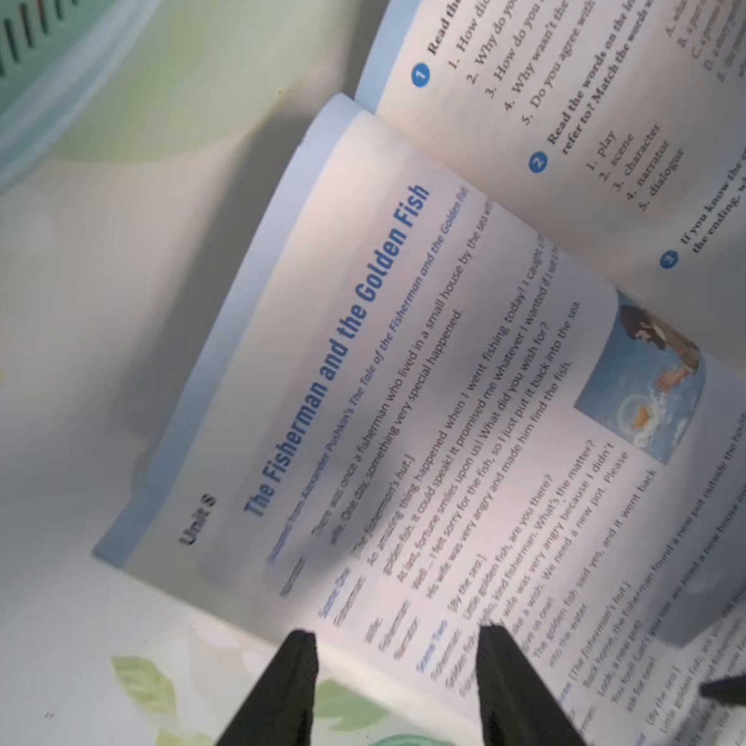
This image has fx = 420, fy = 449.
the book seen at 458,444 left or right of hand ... Right.
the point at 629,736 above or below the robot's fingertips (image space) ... Below.
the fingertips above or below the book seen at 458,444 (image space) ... Below.
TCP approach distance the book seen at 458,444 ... 4 centimeters.
